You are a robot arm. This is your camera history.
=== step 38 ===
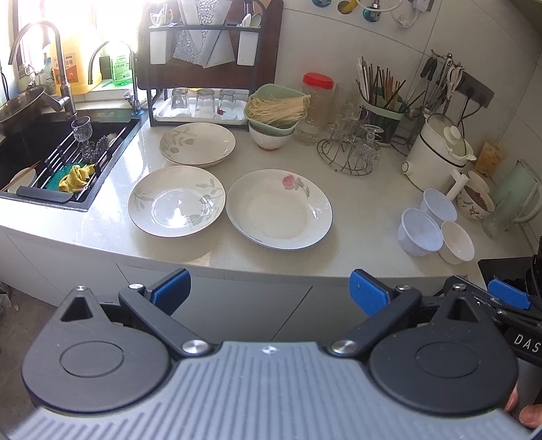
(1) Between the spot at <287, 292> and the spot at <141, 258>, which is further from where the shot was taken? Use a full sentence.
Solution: Of the spot at <141, 258> and the spot at <287, 292>, the one sitting further away is the spot at <287, 292>.
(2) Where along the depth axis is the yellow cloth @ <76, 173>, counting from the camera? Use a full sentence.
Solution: Judging by eye, the yellow cloth @ <76, 173> is 52.9 cm from the camera.
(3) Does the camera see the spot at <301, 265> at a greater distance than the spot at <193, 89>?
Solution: No.
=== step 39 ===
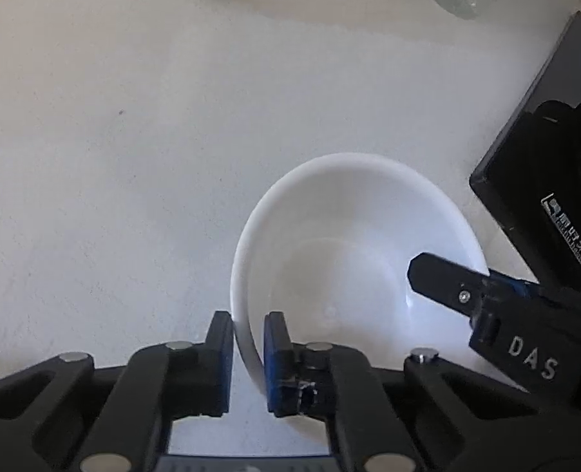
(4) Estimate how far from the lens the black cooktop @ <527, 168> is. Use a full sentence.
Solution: The range from the camera to the black cooktop @ <527, 168> is 31.3 cm.
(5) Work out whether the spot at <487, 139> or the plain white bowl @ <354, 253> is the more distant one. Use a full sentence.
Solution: Out of the spot at <487, 139> and the plain white bowl @ <354, 253>, the one further from the camera is the spot at <487, 139>.
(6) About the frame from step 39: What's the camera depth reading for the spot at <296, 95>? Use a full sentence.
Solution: The range from the camera to the spot at <296, 95> is 25.5 cm.
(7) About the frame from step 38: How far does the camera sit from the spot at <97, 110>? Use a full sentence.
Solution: The spot at <97, 110> lies at roughly 67.2 cm from the camera.
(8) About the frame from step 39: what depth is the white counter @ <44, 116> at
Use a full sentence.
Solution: The camera sees the white counter @ <44, 116> at a depth of 19.1 cm.
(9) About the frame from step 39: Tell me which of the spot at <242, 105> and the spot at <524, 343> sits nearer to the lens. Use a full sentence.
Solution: Between the spot at <524, 343> and the spot at <242, 105>, the nearer to the camera turns out to be the spot at <524, 343>.
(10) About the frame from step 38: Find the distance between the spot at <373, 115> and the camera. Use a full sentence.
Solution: The camera is separated from the spot at <373, 115> by 68.8 cm.
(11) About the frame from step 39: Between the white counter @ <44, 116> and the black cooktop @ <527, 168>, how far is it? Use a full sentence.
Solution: The estimated distance from the white counter @ <44, 116> to the black cooktop @ <527, 168> is 30.4 cm.
